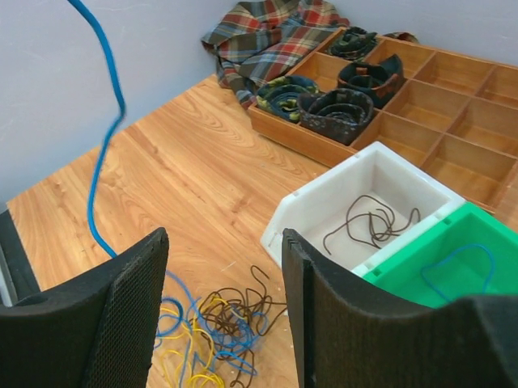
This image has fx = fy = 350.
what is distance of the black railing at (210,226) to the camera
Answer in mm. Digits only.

No black railing in view.

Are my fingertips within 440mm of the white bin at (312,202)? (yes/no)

Yes.

